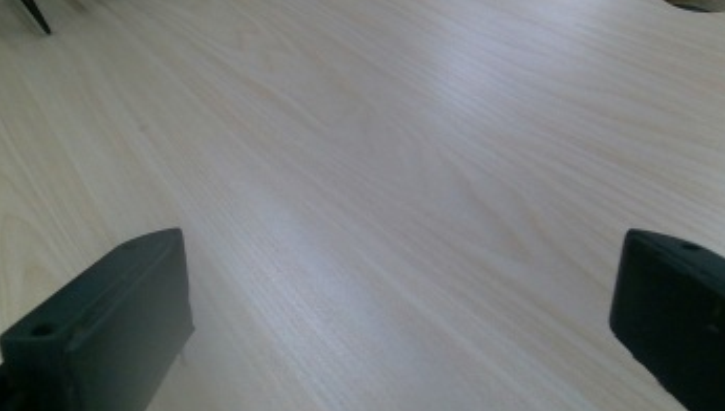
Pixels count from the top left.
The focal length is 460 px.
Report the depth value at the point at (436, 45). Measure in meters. 0.307 m
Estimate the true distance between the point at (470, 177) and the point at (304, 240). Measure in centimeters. 8.6 cm
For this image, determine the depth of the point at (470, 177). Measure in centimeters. 22.5 cm
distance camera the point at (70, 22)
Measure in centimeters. 36.1 cm
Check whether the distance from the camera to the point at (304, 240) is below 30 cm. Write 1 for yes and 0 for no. 1
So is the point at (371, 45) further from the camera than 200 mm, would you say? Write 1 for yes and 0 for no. 1
